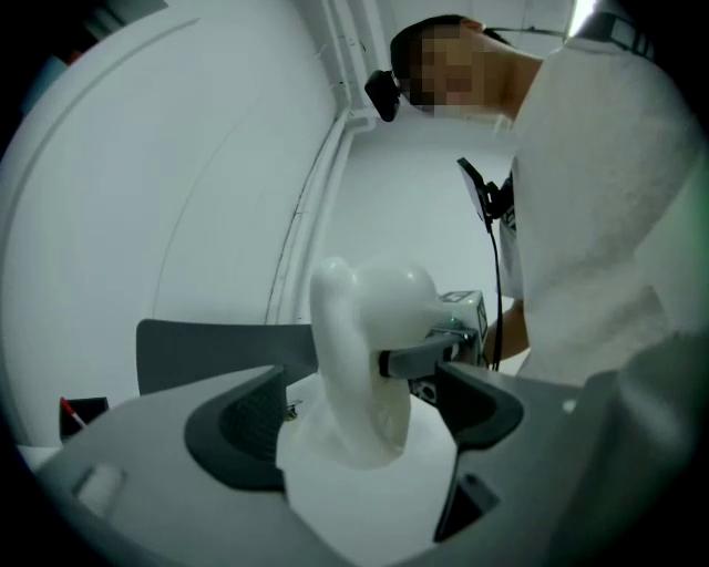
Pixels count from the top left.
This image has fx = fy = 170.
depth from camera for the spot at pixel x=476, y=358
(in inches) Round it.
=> around 6 in
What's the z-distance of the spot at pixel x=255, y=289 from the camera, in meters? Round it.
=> around 0.67 m
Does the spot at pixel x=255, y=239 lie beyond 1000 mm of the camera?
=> nope
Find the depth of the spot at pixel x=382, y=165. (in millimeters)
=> around 1279 mm
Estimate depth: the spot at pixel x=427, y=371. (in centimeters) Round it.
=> around 11 cm
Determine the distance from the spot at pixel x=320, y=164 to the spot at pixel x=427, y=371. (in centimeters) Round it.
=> around 115 cm
